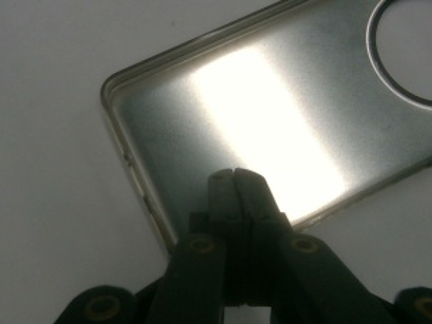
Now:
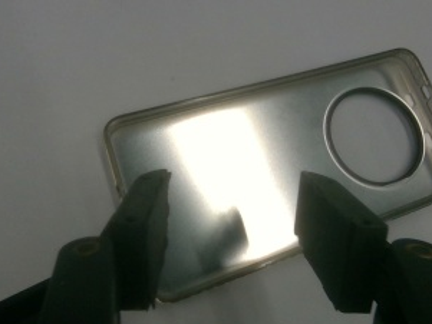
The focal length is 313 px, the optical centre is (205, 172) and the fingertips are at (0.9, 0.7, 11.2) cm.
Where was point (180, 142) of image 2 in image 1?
[196, 92]
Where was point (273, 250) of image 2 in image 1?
[321, 205]
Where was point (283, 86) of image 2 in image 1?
[307, 4]
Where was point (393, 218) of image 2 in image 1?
out of view
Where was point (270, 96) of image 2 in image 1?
[293, 20]
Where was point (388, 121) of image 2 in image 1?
out of view
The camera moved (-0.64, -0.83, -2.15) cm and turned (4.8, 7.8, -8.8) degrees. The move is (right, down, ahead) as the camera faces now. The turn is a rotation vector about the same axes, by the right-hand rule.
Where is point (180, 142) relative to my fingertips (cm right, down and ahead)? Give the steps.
In image 1: (196, 92)
Lens distortion: small
Corrected for the turn = (196, 92) rotated by (-4.8, -7.8, 8.8) degrees = (164, 115)
Parallax in y = 115 − 142 = -27 px
Pixels from centre = 115 − 172 = -57 px
Depth = (focal length × move down − pixels from centre × move ahead) / parallax = (313 × (-0.83) − (-57) × (-2.15)) / (-27) = (-259.79 − 122.55) / (-27) = -382.34 / (-27) = 14.2 cm
Right of the camera = (x − centre x) × depth / focal length = (180 − 205) × 14.2 / 313 = -1.1 cm
Down from the camera = (y − centre y) × depth / focal length = (142 − 172) × 14.2 / 313 = -1.4 cm
From the fingertips = (right, down, depth) − fingertips = (-1.1, -1.4, 14.2) − (0.9, 0.7, 11.2) = (-2.0, -2.1, 3.0) cm
Between the fingers? no
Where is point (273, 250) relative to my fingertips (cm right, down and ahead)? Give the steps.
In image 1: (321, 205)
Lens distortion: small
Corrected for the turn = (321, 205) rotated by (-4.8, -7.8, 8.8) degrees = (268, 244)
Parallax in y = 244 − 250 = -6 px, too small to triangulate
Estimated depth ≈ 13.9 cm
Right of the camera = (x − centre x) × depth / focal length = (273 − 205) × 13.9 / 313 = 3.0 cm
Down from the camera = (y − centre y) × depth / focal length = (250 − 172) × 13.9 / 313 = 3.5 cm
From the fingertips = (right, down, depth) − fingertips = (3.0, 3.5, 13.9) − (0.9, 0.7, 11.2) = (2.1, 2.8, 2.7) cm
Between the fingers? no
